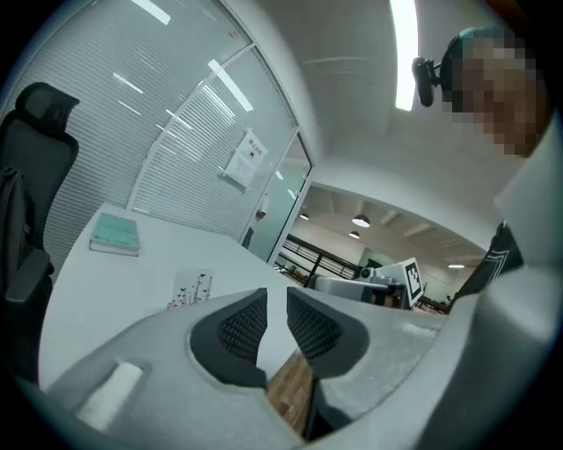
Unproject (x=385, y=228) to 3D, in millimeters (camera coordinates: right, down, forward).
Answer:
(4425, 195, 4705)

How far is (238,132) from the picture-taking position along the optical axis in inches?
38.24

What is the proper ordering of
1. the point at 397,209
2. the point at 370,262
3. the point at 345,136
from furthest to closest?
1. the point at 345,136
2. the point at 397,209
3. the point at 370,262

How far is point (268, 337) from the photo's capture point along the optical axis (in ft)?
1.003

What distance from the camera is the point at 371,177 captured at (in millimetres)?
1992

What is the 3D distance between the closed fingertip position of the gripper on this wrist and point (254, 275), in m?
0.633

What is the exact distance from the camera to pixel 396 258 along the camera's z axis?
4208mm

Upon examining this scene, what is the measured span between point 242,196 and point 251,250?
925 millimetres

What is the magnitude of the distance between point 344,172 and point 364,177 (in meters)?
0.372

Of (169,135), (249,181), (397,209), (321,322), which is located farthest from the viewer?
(397,209)

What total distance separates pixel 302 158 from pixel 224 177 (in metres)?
1.494

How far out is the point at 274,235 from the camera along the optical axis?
2.228m

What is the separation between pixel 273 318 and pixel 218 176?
3.427 feet

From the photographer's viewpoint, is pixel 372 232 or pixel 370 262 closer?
pixel 370 262

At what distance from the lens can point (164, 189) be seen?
0.697m

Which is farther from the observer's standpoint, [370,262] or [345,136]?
[345,136]

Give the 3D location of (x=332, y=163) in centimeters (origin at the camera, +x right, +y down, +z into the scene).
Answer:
(103.0, -117.8, 235.4)

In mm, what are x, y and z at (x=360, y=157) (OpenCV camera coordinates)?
(1531, -1258, 2161)

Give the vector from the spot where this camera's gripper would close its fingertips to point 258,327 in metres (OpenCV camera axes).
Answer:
(-0.026, 0.032, -0.018)

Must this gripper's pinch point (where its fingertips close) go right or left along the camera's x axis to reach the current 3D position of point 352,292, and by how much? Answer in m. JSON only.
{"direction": "right", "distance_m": 0.077}

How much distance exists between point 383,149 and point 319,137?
1300 millimetres

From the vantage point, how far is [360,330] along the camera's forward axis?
2.01 inches

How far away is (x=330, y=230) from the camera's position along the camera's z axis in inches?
211.99

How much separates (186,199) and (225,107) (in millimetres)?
769

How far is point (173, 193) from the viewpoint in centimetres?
75.5

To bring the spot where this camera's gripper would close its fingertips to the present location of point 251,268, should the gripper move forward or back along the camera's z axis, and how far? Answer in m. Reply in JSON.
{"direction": "forward", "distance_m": 0.642}

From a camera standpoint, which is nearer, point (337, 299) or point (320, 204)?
point (337, 299)
